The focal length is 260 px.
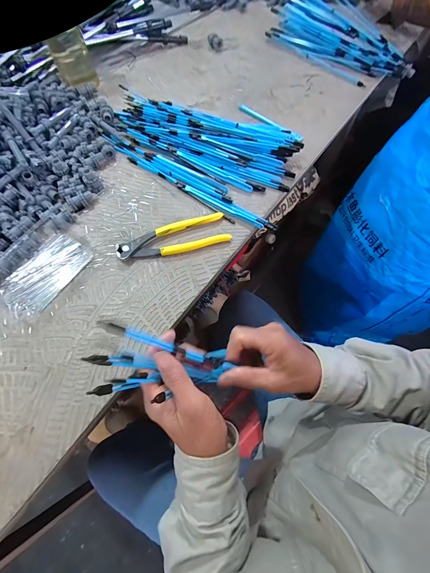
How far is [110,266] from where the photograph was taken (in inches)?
15.27

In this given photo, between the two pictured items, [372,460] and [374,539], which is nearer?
[374,539]

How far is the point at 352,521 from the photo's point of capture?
19.4cm

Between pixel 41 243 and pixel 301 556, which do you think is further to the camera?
pixel 41 243

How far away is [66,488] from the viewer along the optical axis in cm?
92.3

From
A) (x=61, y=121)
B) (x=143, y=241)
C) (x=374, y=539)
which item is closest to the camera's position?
(x=374, y=539)

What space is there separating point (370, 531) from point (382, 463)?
0.05 m

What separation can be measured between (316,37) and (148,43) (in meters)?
0.36

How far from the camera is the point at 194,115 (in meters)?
0.46

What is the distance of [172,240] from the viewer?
40.8 cm

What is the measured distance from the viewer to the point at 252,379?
26.9 cm

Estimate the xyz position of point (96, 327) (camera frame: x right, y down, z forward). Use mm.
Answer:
(-159, 55, 356)

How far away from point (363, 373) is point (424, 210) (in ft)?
1.37

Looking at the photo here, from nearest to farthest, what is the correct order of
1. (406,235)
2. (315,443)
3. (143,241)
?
(315,443) → (143,241) → (406,235)

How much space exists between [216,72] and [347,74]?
0.27 m

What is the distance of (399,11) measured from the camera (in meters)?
0.56

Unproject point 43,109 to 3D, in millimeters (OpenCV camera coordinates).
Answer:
(-307, -318, 472)

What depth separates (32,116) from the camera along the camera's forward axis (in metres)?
0.46

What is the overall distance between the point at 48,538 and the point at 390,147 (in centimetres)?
146.0

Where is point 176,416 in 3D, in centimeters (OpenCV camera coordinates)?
(-3.4, 11.6, 23.6)

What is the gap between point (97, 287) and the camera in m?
0.38

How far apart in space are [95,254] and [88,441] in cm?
74.4

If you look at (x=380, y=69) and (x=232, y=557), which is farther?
(x=380, y=69)
